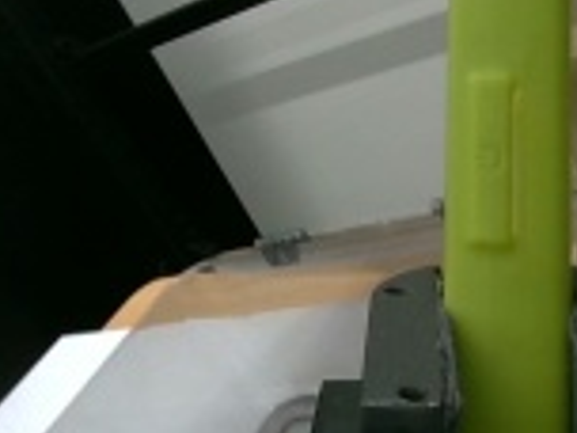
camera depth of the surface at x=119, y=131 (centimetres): 164.9
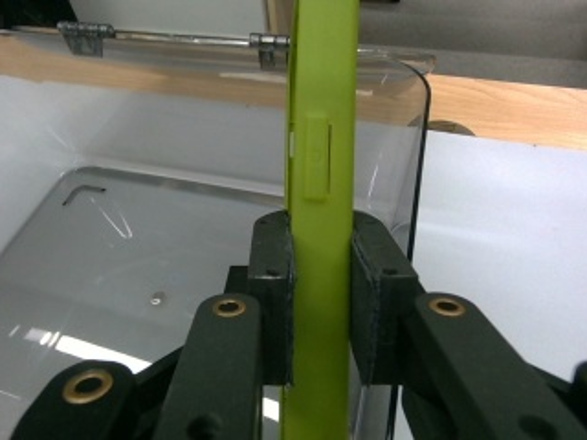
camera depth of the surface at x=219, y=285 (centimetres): 21.4
